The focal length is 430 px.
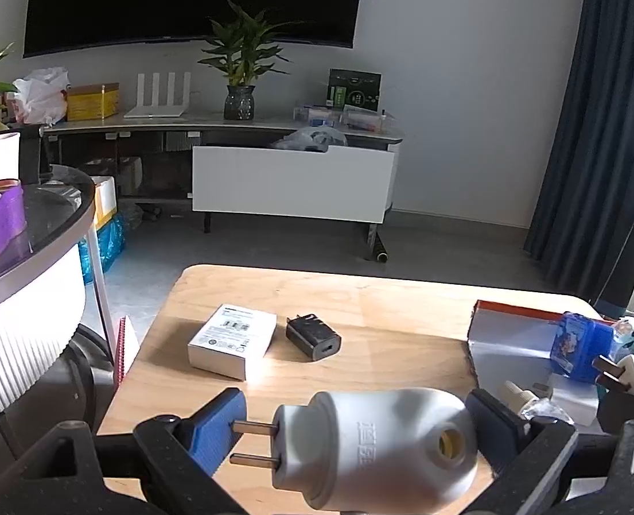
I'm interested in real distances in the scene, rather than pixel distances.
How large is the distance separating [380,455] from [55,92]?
166.0cm

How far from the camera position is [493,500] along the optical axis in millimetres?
60

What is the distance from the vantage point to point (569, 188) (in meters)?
1.342

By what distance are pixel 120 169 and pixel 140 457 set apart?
148.2 cm

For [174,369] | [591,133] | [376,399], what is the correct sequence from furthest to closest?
[591,133], [174,369], [376,399]

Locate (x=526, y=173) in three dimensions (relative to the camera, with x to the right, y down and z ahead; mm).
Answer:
(855, -368, 1607)

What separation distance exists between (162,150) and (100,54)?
494 millimetres

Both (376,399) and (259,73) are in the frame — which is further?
(259,73)

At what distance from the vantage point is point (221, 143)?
1.269m

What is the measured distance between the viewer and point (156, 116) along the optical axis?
1382 millimetres

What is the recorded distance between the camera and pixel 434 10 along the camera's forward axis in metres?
1.366

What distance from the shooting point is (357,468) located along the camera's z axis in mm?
104

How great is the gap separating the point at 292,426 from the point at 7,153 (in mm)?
651

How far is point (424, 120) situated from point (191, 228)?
965 millimetres

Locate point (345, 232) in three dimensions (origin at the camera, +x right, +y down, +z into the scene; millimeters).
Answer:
(108, -94, 1633)

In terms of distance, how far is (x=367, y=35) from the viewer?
141.9 cm

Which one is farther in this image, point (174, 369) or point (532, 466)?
point (174, 369)

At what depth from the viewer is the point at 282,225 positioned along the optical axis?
164.4 centimetres

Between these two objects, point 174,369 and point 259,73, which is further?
point 259,73

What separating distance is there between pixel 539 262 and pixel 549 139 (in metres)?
0.515

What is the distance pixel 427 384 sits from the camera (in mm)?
363

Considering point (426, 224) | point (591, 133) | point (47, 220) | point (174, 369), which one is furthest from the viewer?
point (426, 224)

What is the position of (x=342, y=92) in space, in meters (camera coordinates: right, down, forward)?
(0.081, -0.597, 1.468)
